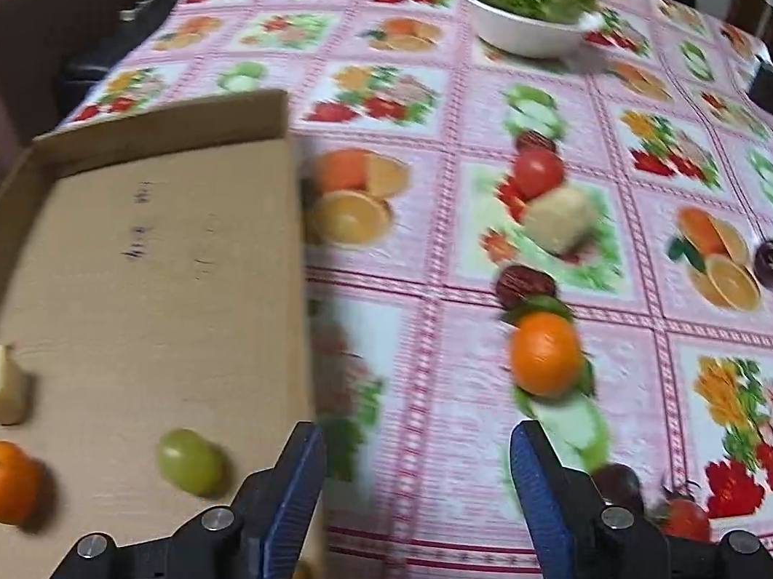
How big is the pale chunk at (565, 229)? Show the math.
Physical size ~ 3.5 cm
Opposite edges: (546, 192), (576, 249)
Size in pixels = sqrt((576 - 546)**2 + (249 - 192)**2) = 64 px
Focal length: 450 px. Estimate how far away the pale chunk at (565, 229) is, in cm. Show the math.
Distance from the camera = focal length * physical size / size in pixels = 450 * 3.5 / 64 = 24.6 cm
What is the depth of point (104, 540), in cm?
6.3
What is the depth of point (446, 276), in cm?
22.6
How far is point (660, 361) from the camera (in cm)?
20.5
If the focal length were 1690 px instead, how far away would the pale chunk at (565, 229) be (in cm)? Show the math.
Distance from the camera = focal length * physical size / size in pixels = 1690 * 3.5 / 64 = 92.4 cm
